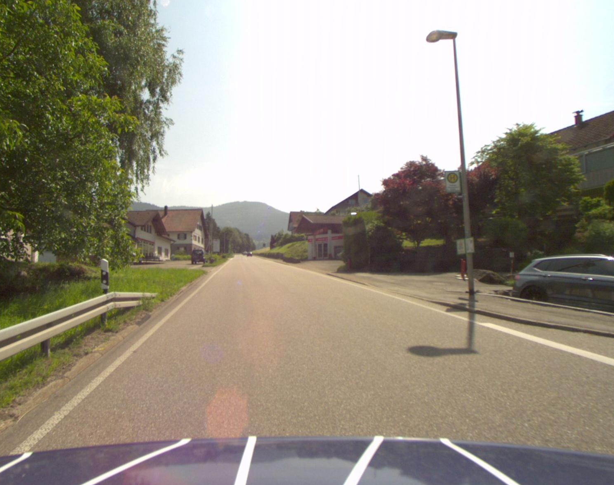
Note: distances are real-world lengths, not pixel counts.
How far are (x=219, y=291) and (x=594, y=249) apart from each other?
18.5m

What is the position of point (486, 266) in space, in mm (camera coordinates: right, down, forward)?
(9810, 1348, 22775)

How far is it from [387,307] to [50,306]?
8.63m

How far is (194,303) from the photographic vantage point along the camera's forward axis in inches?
430

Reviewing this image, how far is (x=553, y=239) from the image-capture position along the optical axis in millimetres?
24466

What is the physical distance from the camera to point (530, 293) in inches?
438

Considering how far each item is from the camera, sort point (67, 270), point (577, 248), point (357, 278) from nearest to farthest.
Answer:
point (67, 270)
point (357, 278)
point (577, 248)

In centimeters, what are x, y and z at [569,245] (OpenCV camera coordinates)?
(1399, 18, 2284)

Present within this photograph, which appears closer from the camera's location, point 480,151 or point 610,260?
point 610,260

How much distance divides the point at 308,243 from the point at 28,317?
56565mm

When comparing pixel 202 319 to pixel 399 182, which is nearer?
pixel 202 319

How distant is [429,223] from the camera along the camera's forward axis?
88.9 ft

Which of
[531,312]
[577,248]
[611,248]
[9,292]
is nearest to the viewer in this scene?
[531,312]

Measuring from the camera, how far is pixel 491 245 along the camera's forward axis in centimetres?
2471

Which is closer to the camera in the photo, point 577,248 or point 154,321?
point 154,321

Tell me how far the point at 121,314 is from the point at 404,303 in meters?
7.56

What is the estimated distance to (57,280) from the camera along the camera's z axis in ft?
41.8

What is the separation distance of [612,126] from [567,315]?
106ft

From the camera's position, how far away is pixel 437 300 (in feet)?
37.4

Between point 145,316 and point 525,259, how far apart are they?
20280 mm

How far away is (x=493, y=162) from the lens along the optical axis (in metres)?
28.1

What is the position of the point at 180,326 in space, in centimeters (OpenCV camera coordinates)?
(-277, 181, 771)

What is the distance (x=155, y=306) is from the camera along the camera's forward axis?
916 centimetres
